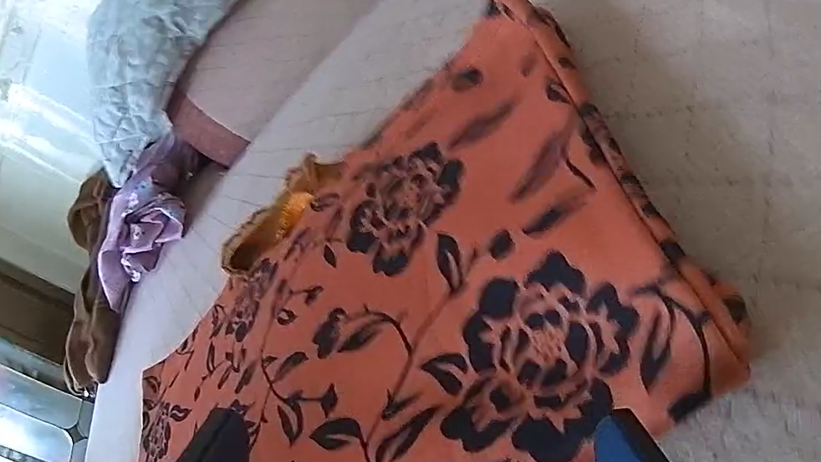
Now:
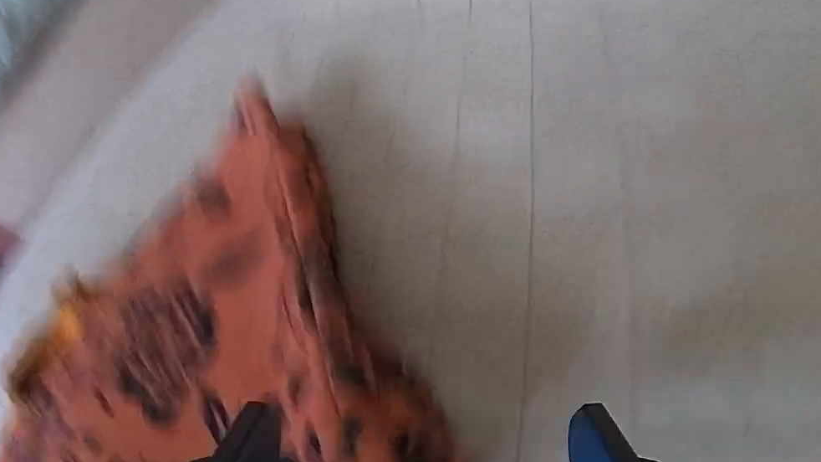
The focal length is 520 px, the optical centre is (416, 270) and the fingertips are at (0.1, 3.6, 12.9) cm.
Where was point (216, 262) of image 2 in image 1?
[467, 125]
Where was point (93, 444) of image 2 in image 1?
[311, 297]
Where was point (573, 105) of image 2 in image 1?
[804, 5]
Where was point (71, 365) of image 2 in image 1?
[297, 233]
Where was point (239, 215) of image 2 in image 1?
[494, 84]
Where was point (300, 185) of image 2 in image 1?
[560, 55]
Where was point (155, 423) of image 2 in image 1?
[384, 271]
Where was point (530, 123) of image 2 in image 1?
[766, 20]
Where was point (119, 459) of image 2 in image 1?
[337, 308]
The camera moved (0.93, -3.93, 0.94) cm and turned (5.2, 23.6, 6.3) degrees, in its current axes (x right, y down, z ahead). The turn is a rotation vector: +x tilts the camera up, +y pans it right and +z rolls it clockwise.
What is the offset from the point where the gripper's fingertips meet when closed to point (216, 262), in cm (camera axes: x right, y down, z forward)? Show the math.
Match in image 1: (467, 125)
Lens distortion: small
Without the rotation = (467, 125) rotated by (-5.2, -23.6, -6.3) degrees = (234, 176)
Shift in y = 176 - 262 = -86 px
Pixels from centre = 176 - 270 = -94 px
Depth = (focal length × move down - pixels from centre × move ahead) / shift = (520 × (-3.93) - (-94) × 0.94) / (-86) = (-2043.6 - (-88.36)) / (-86) = -1955.24 / (-86) = 22.7 cm
Right of the camera ≈ -9.2 cm
Down from the camera ≈ -0.4 cm
From the fingertips = (right, down, depth) - fingertips = (-9.2, -0.4, 22.7) - (0.1, 3.6, 12.9) = (-9.3, -4.0, 9.8) cm
Between the fingers? no
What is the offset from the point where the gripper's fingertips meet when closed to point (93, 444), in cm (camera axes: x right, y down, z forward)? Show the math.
Match in image 1: (311, 297)
Lens distortion: too large to triangulate
Estimated depth ≈ 22.6 cm
Right of the camera ≈ -17.2 cm
Down from the camera ≈ 9.2 cm
From the fingertips = (right, down, depth) - fingertips = (-17.2, 9.2, 22.6) - (0.1, 3.6, 12.9) = (-17.3, 5.6, 9.7) cm
Between the fingers? no
